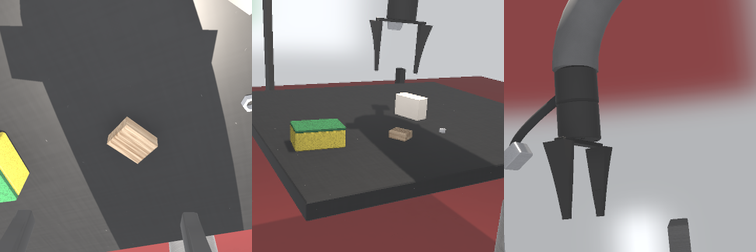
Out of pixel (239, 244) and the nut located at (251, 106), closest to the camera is the nut located at (251, 106).
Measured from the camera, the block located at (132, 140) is 25 cm away.
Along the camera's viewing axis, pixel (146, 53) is 22 cm out.
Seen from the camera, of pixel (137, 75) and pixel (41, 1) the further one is pixel (137, 75).
